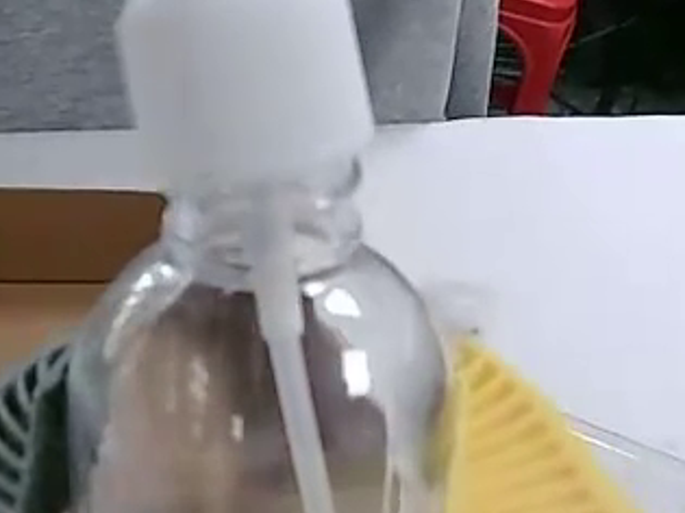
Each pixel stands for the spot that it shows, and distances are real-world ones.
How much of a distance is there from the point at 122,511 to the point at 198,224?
32 mm

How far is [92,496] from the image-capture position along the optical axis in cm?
10.6

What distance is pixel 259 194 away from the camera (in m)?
0.094

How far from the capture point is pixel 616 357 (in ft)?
1.562

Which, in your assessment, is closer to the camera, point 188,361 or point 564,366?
point 188,361

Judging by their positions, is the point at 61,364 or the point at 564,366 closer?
the point at 61,364

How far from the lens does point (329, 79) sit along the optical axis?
0.093m

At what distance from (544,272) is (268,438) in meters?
0.430

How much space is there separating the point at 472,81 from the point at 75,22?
27.7 cm

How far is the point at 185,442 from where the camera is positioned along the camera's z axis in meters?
0.100

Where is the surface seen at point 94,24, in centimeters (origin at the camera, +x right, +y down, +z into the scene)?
(-13.6, -12.8, 52.3)

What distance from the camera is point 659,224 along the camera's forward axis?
571mm

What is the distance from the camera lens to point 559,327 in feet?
1.590

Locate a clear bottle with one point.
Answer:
(212, 455)

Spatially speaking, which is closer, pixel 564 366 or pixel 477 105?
pixel 564 366

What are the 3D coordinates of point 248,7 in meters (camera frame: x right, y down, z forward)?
(-0.008, -0.023, 0.088)

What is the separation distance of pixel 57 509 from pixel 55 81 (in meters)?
0.471

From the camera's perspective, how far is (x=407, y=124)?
23.93 inches
